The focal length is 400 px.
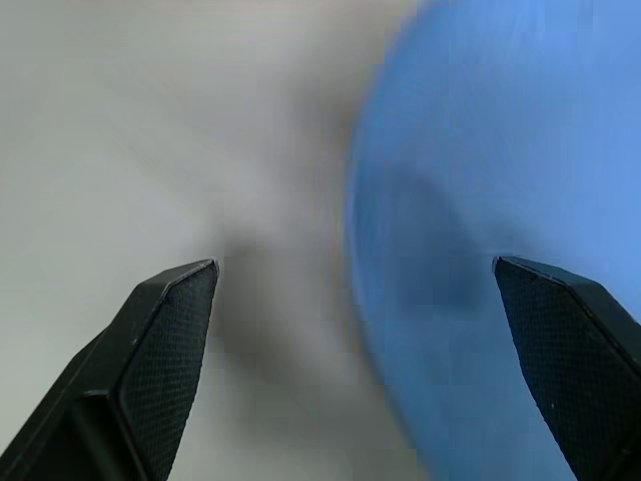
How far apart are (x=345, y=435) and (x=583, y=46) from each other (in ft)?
0.473

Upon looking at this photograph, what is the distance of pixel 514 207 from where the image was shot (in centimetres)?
11.9

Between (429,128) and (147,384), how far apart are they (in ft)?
0.332

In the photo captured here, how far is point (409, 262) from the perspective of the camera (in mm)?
112

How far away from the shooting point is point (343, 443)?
10.5cm

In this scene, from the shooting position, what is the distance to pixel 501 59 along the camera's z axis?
12.6cm

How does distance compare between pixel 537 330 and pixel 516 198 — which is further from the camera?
pixel 516 198

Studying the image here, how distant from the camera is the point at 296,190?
12.2 cm

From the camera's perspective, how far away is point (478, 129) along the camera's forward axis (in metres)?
0.122

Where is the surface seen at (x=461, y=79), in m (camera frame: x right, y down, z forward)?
(0.046, -0.050, 0.123)

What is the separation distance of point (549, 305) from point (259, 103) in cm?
10.1

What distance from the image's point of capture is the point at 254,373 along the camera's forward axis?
4.33 inches

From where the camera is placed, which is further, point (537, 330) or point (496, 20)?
point (496, 20)

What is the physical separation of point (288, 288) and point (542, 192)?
83 millimetres

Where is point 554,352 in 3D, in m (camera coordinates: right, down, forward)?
(0.047, 0.022, 0.077)

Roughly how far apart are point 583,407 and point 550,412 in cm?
1.1

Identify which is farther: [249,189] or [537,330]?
[249,189]

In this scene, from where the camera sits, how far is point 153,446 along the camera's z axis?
0.065 m

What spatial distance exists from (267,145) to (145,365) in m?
0.080

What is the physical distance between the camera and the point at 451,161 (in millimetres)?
119

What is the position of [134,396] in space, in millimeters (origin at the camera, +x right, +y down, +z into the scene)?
(-28, 24, 61)
